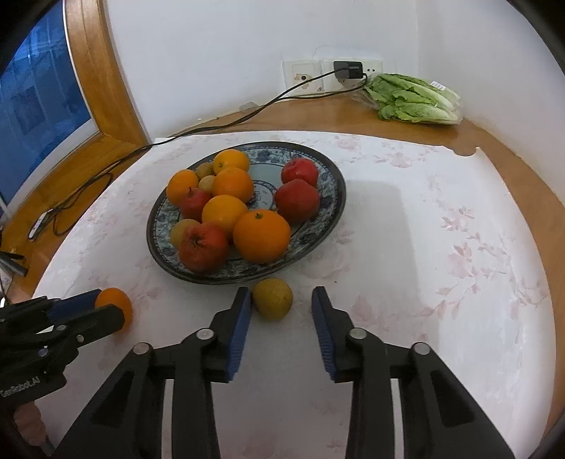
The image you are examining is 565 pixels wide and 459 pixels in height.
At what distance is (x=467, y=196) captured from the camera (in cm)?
16.0

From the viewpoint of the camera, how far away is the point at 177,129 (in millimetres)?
401

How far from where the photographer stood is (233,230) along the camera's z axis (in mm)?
140

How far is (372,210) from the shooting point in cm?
16.9

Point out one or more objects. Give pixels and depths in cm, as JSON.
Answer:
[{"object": "charger", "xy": [348, 71], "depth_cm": 33.9}, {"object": "small yellow-brown fruit", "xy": [273, 298], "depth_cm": 11.4}, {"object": "floral white cloth", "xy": [441, 247], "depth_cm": 13.3}, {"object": "blue patterned plate", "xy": [332, 184], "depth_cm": 17.5}]

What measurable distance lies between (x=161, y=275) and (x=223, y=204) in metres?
0.079

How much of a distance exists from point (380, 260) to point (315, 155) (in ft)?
0.395

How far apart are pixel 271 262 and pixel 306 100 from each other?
1.373 feet

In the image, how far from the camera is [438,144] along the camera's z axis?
24.5cm

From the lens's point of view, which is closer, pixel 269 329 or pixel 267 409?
pixel 267 409

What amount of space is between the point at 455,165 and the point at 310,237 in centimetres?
22.5

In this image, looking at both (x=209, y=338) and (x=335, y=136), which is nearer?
(x=209, y=338)

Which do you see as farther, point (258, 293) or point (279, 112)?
point (279, 112)

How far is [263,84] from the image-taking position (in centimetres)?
38.8

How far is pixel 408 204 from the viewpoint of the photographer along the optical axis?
0.545 ft

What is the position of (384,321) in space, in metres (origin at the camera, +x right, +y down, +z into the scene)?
(0.060, 0.049, 0.112)

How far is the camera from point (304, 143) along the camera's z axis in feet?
0.864

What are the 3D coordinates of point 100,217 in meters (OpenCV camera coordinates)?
(-0.261, -0.029, 0.231)
